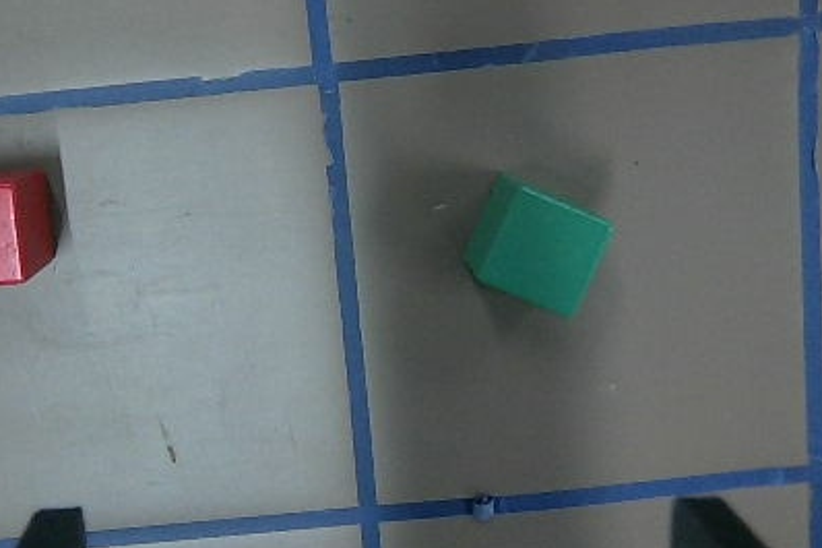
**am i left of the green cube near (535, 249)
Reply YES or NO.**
YES

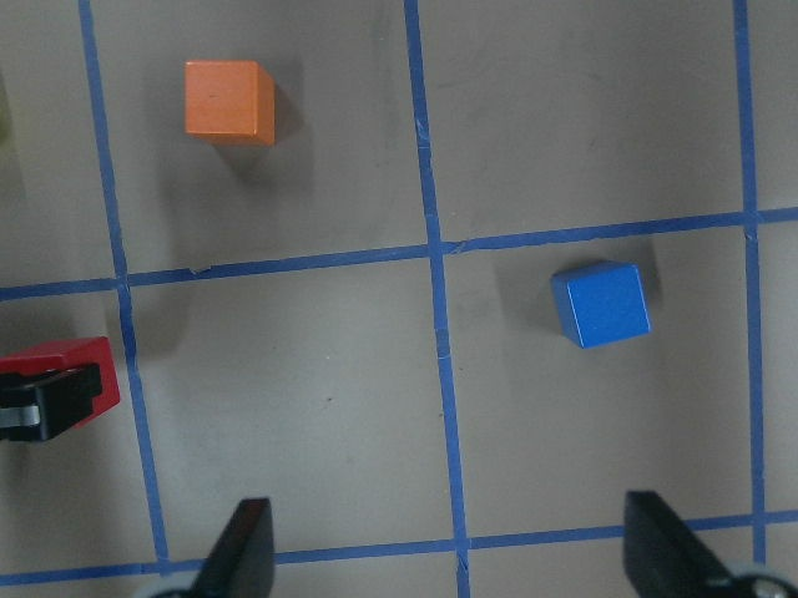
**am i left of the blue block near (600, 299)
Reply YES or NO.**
YES

